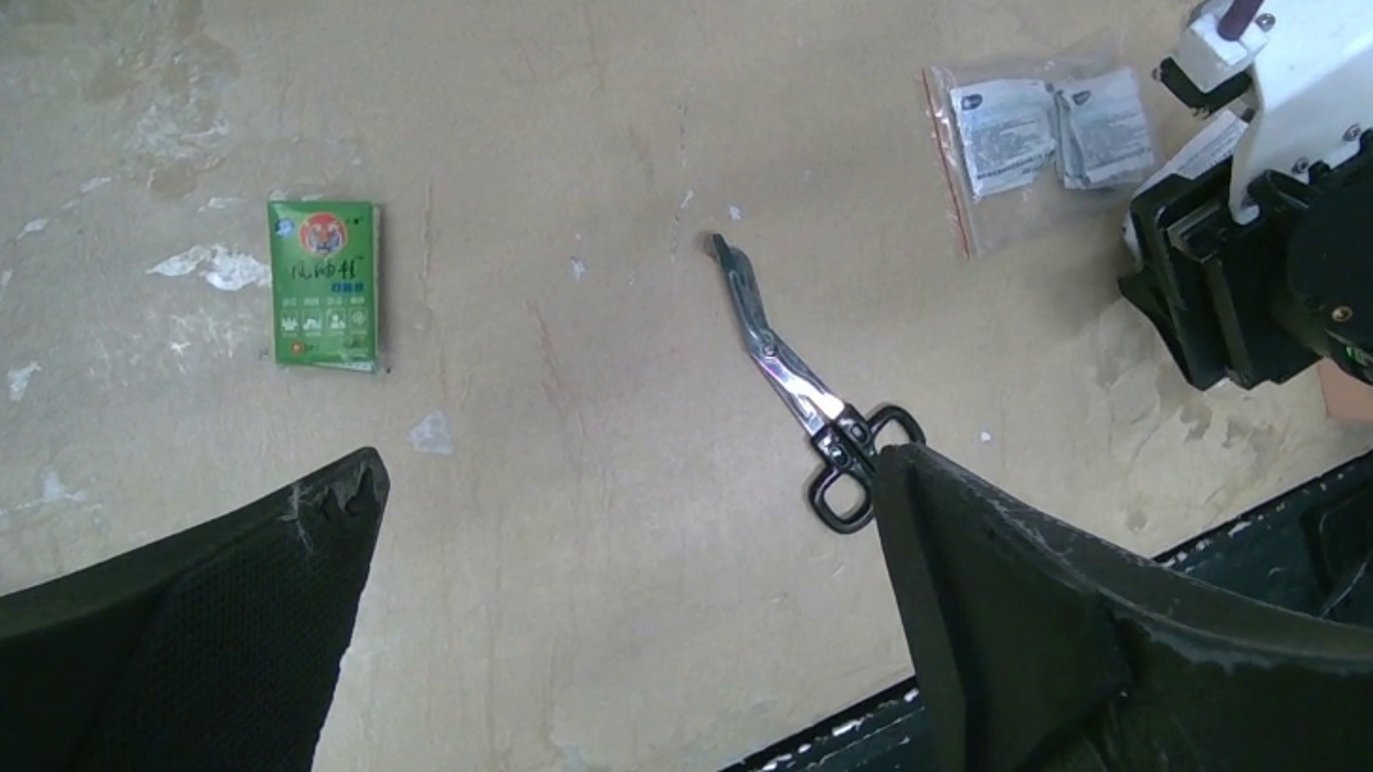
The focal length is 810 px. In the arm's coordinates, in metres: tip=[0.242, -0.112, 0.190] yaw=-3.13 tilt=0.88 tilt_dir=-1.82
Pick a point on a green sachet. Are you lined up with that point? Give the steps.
Green sachet: at (323, 233)
Where the gripper would land if lowered straight down: (527, 395)
Offset right in the image ≈ -0.073 m
Offset up in the image ≈ 0.059 m
Image right, in the arm's axes = (cos(yaw), sin(yaw)) = (cos(-3.13), sin(-3.13)) = (-1.000, -0.012)
Image up, in the arm's axes = (-sin(yaw), cos(yaw)) = (0.012, -1.000)
Move = offset right * image right + offset up * image up = -0.073 * (-1.000, -0.012) + 0.059 * (0.012, -1.000) = (0.074, -0.058) m
Target = tip + move = (0.242, -0.112) + (0.074, -0.058) = (0.316, -0.170) m
Distance to move = sqrt(0.074^2 + (-0.058)^2) = 0.094 m
Lined up (within 0.02 m)? 0.094 >= 0.02, so no
